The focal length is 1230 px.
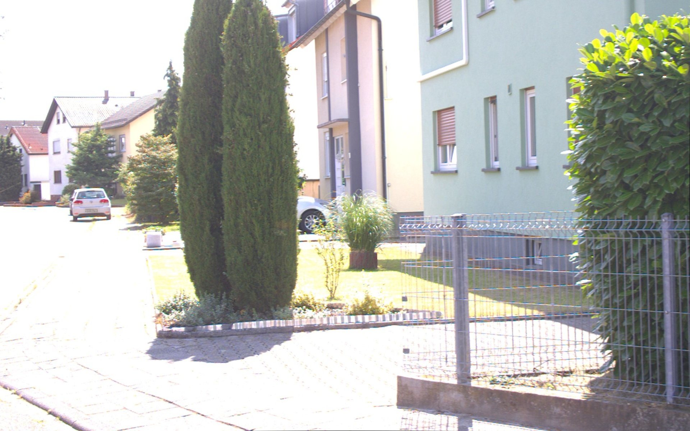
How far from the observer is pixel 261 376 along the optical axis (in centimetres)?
974

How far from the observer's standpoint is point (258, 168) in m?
12.3

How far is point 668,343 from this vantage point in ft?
23.1

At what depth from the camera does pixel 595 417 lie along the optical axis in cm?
709

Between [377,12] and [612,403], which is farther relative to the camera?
[377,12]

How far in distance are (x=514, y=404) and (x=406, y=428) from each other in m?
0.70

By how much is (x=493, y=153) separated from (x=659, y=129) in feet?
48.8

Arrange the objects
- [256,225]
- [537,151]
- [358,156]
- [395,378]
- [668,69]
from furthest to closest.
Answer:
[358,156] → [537,151] → [256,225] → [395,378] → [668,69]

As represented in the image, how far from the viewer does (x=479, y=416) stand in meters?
7.69

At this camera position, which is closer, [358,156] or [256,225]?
[256,225]

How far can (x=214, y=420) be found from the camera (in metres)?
8.32

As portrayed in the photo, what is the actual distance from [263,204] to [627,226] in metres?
5.49

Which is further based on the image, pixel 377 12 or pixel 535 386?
pixel 377 12

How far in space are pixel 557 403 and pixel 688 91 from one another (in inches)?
77.7

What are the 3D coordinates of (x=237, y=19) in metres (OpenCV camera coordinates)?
(-1.11, -2.01, 13.02)

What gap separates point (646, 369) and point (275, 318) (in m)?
5.67

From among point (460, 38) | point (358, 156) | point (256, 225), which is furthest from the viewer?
point (358, 156)

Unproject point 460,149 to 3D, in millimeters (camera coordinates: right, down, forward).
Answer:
(2376, -1226, 24767)

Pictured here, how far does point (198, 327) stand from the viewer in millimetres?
12590

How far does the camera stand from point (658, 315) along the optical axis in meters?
7.11

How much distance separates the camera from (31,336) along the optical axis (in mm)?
13551

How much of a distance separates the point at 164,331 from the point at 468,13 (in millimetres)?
12406

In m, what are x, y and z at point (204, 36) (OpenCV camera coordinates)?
(-1.46, -1.84, 13.01)
